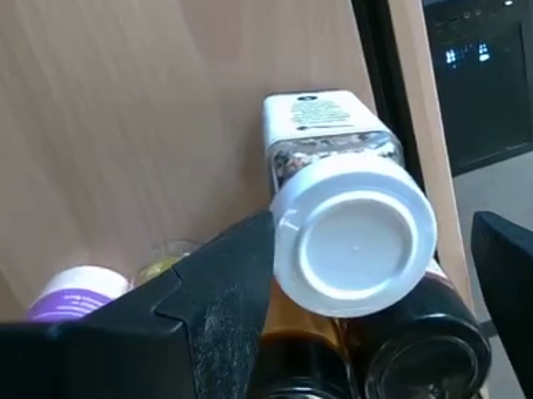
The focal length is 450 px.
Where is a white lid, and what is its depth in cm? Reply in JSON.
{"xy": [357, 233], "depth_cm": 11.2}
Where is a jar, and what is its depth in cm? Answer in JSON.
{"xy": [417, 346], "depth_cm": 13.2}
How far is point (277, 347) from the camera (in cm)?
13.8
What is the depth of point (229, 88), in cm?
19.9
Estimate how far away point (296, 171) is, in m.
0.122
